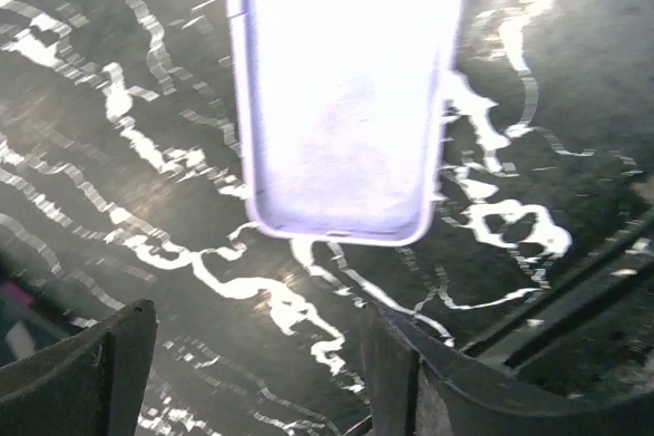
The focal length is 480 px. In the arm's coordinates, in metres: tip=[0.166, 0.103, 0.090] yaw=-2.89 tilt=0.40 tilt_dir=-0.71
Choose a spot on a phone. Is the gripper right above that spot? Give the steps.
Phone: at (341, 45)
Where the gripper would land: (301, 208)
Offset right in the picture ≈ 0.013 m
Offset up in the picture ≈ 0.067 m
Picture right, in the arm's axes = (cos(yaw), sin(yaw)) = (cos(-2.89), sin(-2.89)) = (-0.969, -0.249)
Picture up, in the arm's axes = (-sin(yaw), cos(yaw)) = (0.249, -0.969)
Move = offset right × picture right + offset up × picture up = 0.013 × (-0.969, -0.249) + 0.067 × (0.249, -0.969) = (0.004, -0.068) m
Goal = tip + move = (0.166, 0.103) + (0.004, -0.068) = (0.170, 0.035) m
Distance to move = √(0.004² + (-0.068)²) = 0.068 m
Lined up (within 0.02 m)? 0.068 ≥ 0.02, so no
